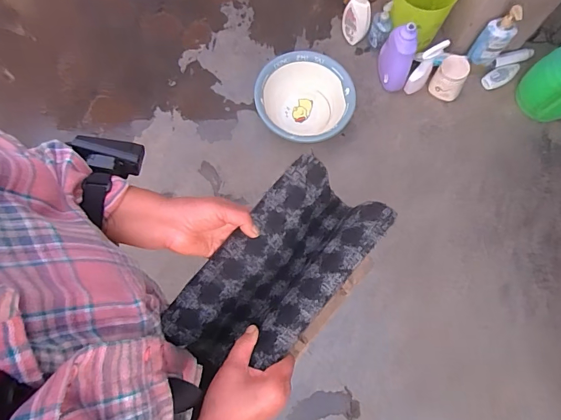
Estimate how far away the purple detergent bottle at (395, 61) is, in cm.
141.1
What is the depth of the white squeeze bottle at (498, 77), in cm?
150.8
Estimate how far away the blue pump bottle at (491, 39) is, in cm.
135.8
